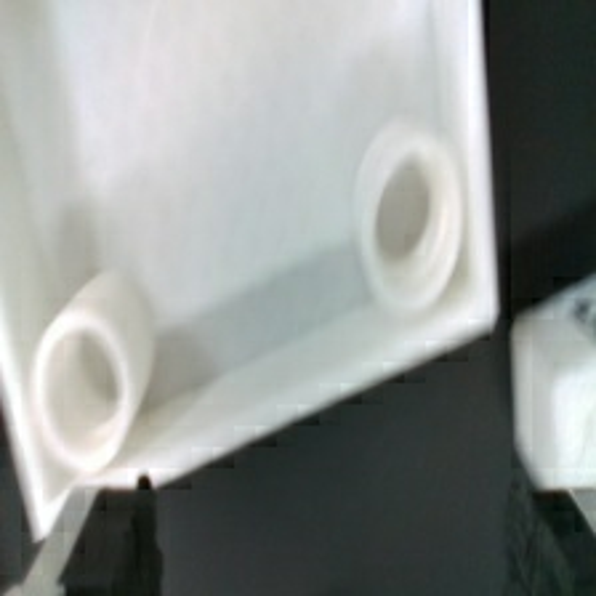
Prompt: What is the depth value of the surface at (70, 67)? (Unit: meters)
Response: 0.151

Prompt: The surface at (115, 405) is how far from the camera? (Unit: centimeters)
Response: 16.9

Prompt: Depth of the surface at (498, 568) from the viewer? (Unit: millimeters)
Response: 199

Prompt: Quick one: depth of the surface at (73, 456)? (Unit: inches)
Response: 5.8

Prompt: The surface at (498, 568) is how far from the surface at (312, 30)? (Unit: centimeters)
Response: 16.1

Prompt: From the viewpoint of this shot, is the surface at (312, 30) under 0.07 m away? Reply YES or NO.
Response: NO

